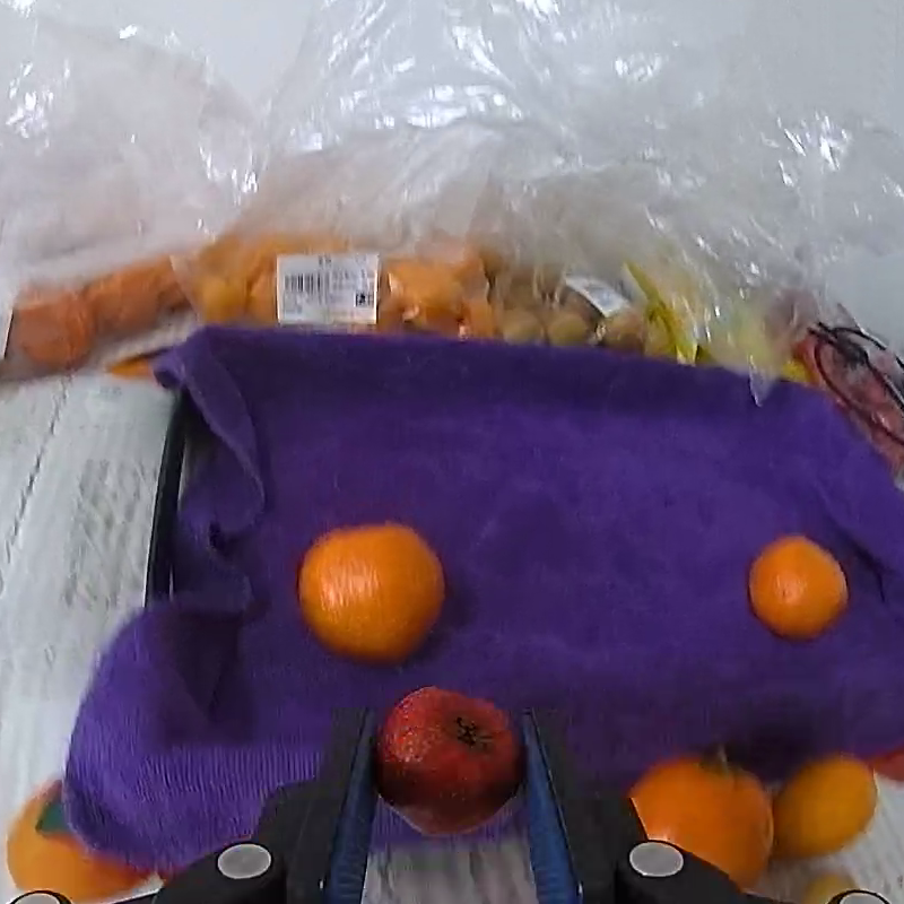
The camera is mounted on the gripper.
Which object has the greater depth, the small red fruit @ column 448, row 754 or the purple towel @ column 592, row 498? purple towel
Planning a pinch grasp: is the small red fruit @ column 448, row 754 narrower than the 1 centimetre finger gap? No
